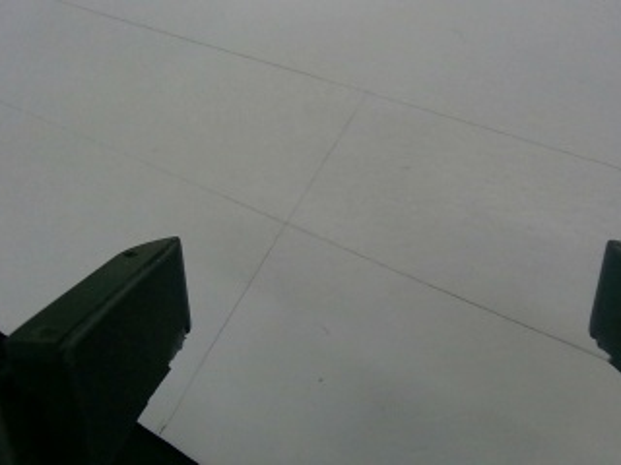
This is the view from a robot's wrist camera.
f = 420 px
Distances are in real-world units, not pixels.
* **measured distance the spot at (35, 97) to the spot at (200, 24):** 117 millimeters
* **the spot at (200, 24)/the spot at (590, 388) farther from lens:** the spot at (200, 24)
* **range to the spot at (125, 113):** 270 millimeters
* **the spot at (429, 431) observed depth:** 163 millimeters
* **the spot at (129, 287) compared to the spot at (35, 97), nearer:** the spot at (129, 287)
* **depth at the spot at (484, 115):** 221 millimeters
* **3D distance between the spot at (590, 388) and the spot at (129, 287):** 172 millimeters
